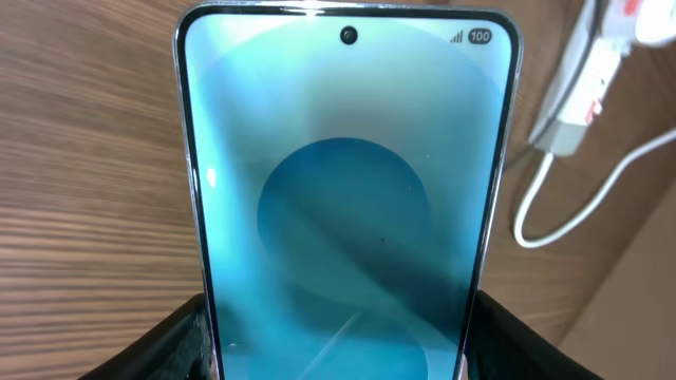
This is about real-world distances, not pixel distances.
The spot at <107, 105> and the spot at <293, 306> are 14 centimetres apart.
The spot at <305, 315> and the spot at <371, 128> are 5 centimetres apart.
The spot at <394, 117> and the spot at <588, 141> are 42 centimetres apart.
The distance from the camera to the spot at <107, 105> is 16 centimetres.
Measured from the camera, the spot at <394, 117> is 7 centimetres away.
Looking through the camera, the spot at <588, 141> is about 39 centimetres away.
By my estimate, the spot at <293, 306> is 9 centimetres from the camera.
